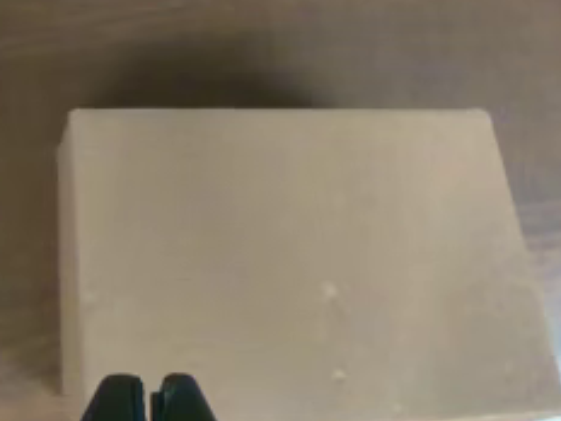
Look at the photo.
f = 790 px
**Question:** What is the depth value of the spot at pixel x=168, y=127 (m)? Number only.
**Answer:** 0.333

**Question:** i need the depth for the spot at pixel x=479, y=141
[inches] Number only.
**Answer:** 14.8

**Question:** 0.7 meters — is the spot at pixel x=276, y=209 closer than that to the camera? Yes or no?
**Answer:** Yes.

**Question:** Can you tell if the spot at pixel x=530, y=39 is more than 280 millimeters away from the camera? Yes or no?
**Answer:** Yes.

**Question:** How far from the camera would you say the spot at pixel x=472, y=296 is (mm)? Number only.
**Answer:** 349

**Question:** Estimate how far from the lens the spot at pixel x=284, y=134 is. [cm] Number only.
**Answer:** 34.9

